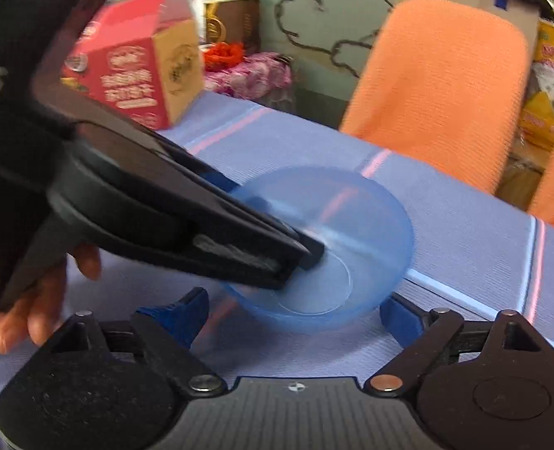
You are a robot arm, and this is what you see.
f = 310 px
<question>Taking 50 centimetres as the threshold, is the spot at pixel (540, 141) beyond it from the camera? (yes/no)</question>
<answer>Yes.</answer>
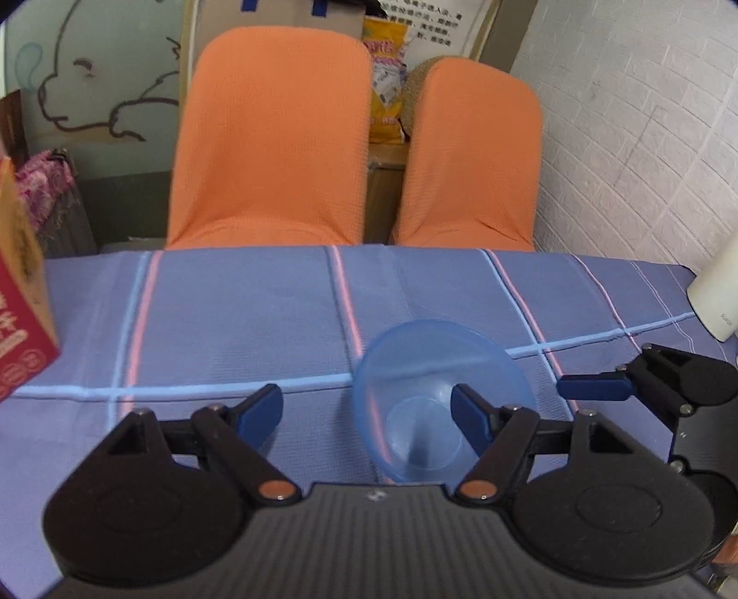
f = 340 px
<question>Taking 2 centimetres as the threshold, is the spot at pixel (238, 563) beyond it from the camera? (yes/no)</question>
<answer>Yes.</answer>
